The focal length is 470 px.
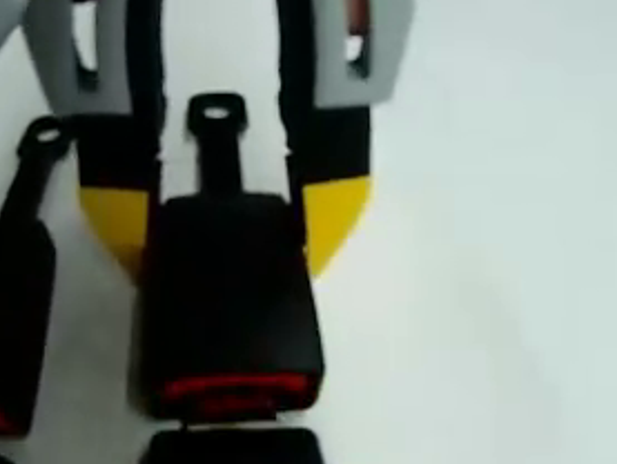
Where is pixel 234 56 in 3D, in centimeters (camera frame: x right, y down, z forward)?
(-3.9, -10.3, 26.2)

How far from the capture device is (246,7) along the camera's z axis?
30.4 centimetres

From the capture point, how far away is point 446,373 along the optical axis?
0.529ft

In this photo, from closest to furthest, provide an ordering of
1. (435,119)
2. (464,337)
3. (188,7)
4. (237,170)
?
(464,337)
(237,170)
(435,119)
(188,7)

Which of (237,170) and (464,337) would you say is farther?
(237,170)

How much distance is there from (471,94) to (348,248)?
152 mm

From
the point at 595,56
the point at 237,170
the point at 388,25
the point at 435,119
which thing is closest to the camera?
the point at 388,25

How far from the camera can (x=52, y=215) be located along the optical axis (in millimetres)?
178

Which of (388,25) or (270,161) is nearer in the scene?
(388,25)

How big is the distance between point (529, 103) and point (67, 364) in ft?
0.981

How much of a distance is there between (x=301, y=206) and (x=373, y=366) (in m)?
0.061

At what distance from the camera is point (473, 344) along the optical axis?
170mm

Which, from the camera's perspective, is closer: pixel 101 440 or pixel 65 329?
pixel 101 440

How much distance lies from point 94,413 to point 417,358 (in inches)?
4.47

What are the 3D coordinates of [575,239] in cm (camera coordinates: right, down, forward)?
(13.8, 0.0, 21.4)

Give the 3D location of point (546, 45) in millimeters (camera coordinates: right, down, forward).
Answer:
(213, -164, 352)

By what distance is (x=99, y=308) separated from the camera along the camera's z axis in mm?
156

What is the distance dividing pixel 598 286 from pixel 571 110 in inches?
5.95

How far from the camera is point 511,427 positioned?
15.2 cm

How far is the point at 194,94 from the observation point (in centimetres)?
23.5

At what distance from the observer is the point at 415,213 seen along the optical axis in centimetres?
20.5

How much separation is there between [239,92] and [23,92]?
125 mm

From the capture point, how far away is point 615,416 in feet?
0.524
